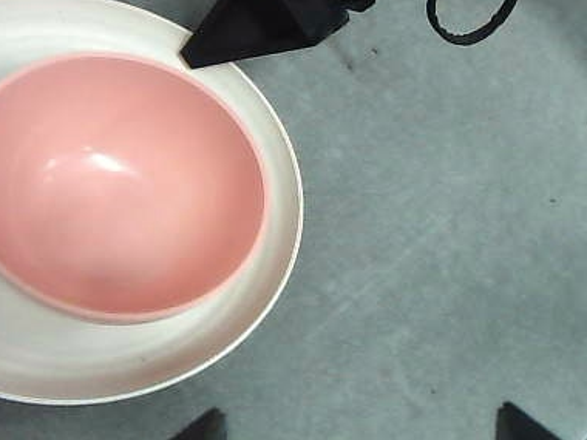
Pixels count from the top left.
In camera coordinates, point (44, 278) has a depth of 12.0 inches.
The distance from the camera to point (425, 315) comes out to 14.9 inches.
Of point (458, 403) and point (436, 74), the lower depth value goes to point (458, 403).
The estimated depth of point (366, 210) from the camera is 15.6 inches.
Point (128, 104) lies at a distance from point (458, 403) of about 8.8 inches.
